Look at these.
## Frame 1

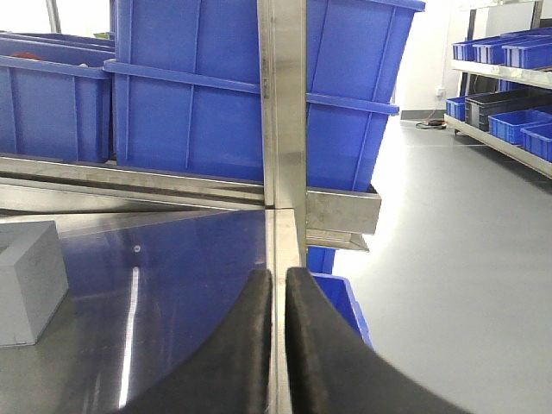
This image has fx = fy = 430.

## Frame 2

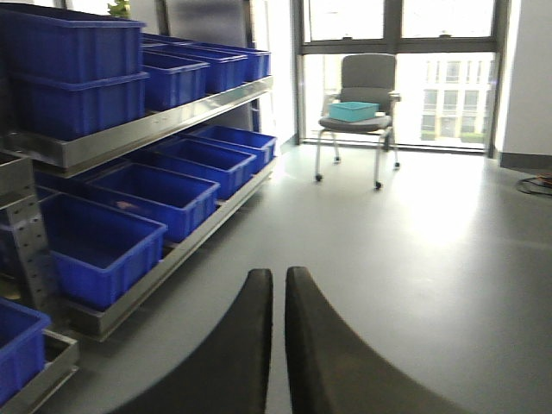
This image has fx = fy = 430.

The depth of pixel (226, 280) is 180.6 cm.
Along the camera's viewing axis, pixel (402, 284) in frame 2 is 181.9 cm out.
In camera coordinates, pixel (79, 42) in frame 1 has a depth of 101.7 cm.
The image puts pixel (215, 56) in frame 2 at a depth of 216.6 cm.
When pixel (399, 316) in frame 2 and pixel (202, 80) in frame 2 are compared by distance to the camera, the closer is pixel (399, 316) in frame 2.
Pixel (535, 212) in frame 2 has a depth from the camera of 247.9 cm.
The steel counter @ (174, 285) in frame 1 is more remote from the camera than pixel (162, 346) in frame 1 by 8.8 cm.
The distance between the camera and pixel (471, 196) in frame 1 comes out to 277.8 cm.
